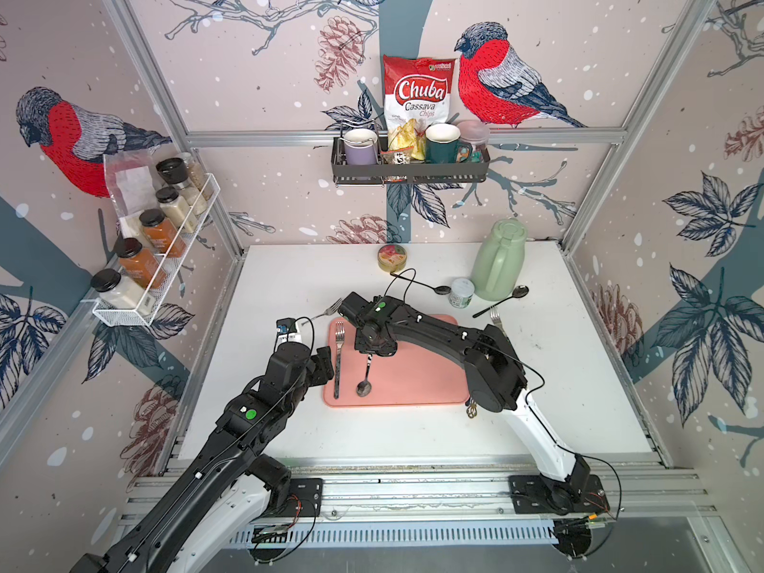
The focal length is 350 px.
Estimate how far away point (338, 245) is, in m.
1.261
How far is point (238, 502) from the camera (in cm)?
58.3
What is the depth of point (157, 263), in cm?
70.3
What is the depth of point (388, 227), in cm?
123.7
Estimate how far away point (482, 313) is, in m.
1.052
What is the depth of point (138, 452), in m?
0.779
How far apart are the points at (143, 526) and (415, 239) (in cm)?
102.9
